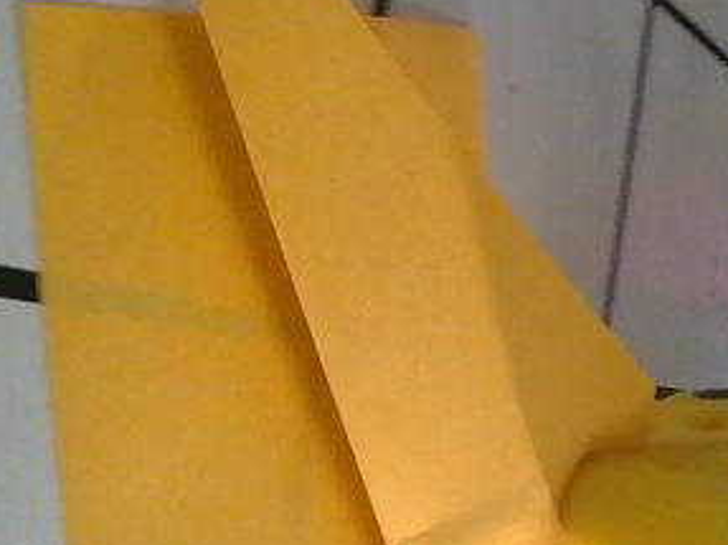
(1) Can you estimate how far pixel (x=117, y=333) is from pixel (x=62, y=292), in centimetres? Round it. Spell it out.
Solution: One centimetre
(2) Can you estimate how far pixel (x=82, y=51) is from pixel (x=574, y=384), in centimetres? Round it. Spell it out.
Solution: Nine centimetres
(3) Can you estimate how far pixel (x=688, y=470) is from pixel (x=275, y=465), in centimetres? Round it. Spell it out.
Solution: Seven centimetres
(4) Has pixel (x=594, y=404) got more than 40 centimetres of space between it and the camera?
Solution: No
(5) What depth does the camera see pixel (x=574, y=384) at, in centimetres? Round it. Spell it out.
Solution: Seventeen centimetres
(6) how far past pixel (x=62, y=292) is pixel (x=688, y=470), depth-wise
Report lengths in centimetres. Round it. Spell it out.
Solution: Three centimetres
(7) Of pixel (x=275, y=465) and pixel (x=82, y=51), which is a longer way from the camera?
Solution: Pixel (x=275, y=465)
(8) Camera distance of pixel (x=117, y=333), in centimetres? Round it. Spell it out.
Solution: Fourteen centimetres
